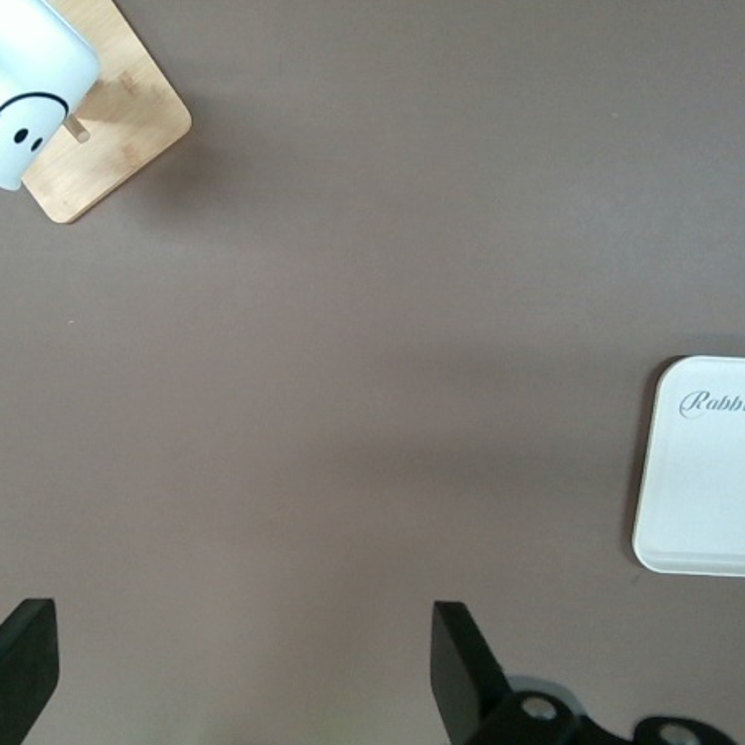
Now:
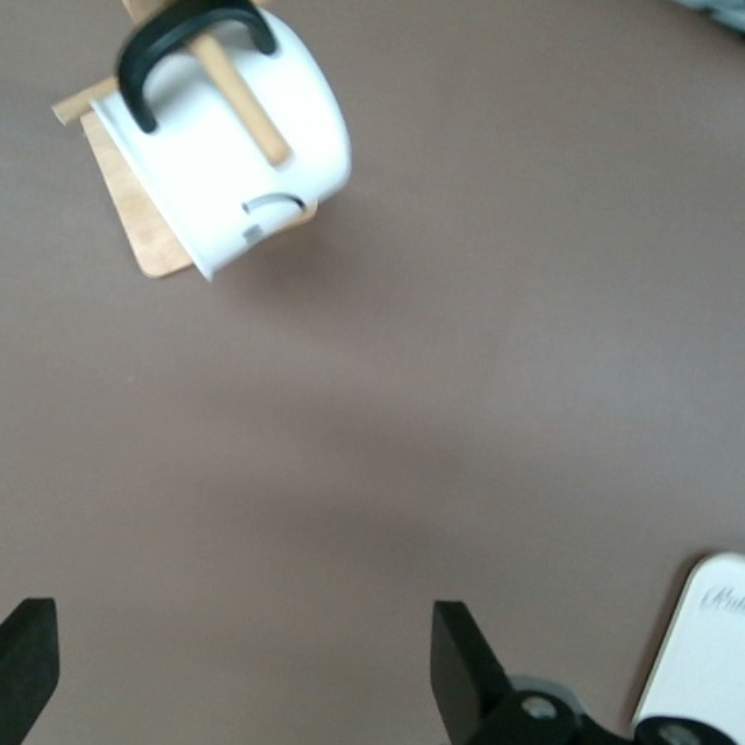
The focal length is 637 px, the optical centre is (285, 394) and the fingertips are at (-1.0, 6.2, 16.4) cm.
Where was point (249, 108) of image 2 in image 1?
out of view
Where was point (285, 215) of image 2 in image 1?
[49, 114]
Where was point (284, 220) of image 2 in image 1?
[52, 119]
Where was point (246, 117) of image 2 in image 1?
out of view
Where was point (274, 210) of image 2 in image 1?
[32, 110]
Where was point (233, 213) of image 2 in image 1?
out of view
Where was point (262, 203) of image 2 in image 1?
[10, 106]
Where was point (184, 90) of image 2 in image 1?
out of view
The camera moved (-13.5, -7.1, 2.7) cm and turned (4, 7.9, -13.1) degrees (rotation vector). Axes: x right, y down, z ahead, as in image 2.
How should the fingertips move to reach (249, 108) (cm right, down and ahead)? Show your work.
Match in image 1: out of view, so can't triangulate
Estimated depth ≈ 22.2 cm
Right of the camera = (x - centre x) × depth / focal length = (249 - 285) × 22.2 / 637 = -1.3 cm
Down from the camera = (y - centre y) × depth / focal length = (108 - 394) × 22.2 / 637 = -10.0 cm
From the fingertips = (right, down, depth) - fingertips = (-1.3, -10.0, 22.2) - (-1.0, 6.2, 16.4) = (-0.3, -16.2, 5.8) cm
Would the fingertips close on that exact spot? no
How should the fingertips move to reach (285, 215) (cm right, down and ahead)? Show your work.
Match in image 1: (49, 114)
Lens distortion: small
Without the rotation = (49, 114) rotated by (-4, -7.9, 13.1) degrees = (22, 95)
Parallax in x = 22 - 285 = -263 px
Pixels from centre = 22 - 285 = -263 px
Depth = (focal length × move right - pixels from centre × move ahead) / parallax = (637 × (-13.5) - (-263) × 2.7) / (-263) = (-8599.5 - (-710.1)) / (-263) = -7889.4 / (-263) = 30.0 cm
Right of the camera = (x - centre x) × depth / focal length = (285 - 285) × 30.0 / 637 = 0.0 cm
Down from the camera = (y - centre y) × depth / focal length = (215 - 394) × 30.0 / 637 = -8.4 cm
From the fingertips = (right, down, depth) - fingertips = (0.0, -8.4, 30.0) - (-1.0, 6.2, 16.4) = (1.0, -14.6, 13.6) cm
Would the fingertips close on that exact spot? no
